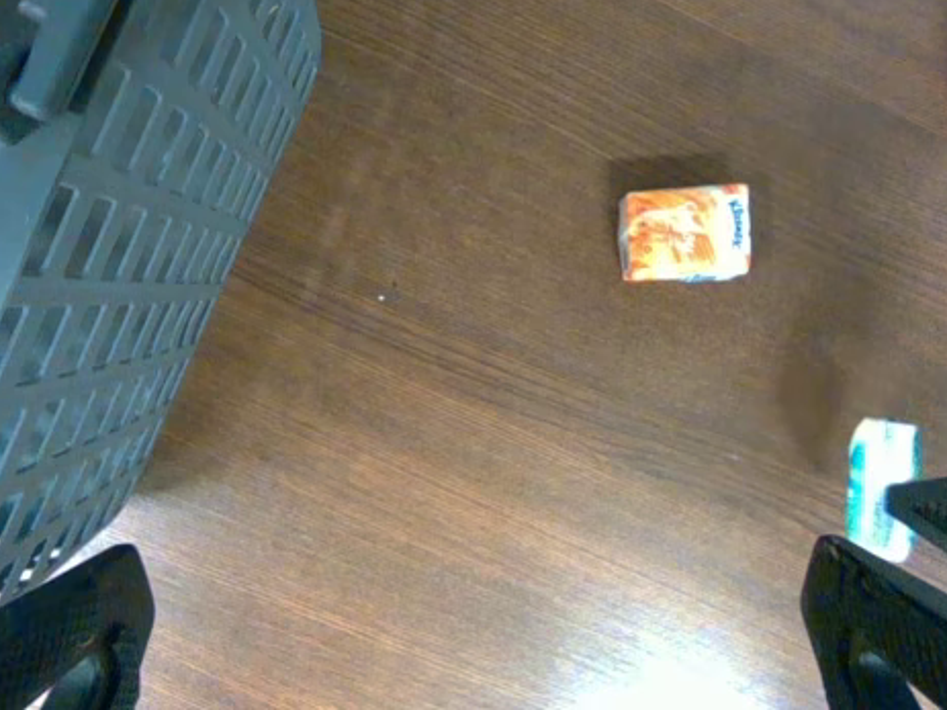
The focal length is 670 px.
Which side of the image centre is crowded by the orange pack, left or right? right
If this photo were mirrored left to right, would the orange pack end up on the left half? yes
Someone facing the camera is told to glance toward the grey basket at (x=15, y=414). With 12 o'clock straight ahead, should they glance nearer 3 o'clock or 9 o'clock? 3 o'clock
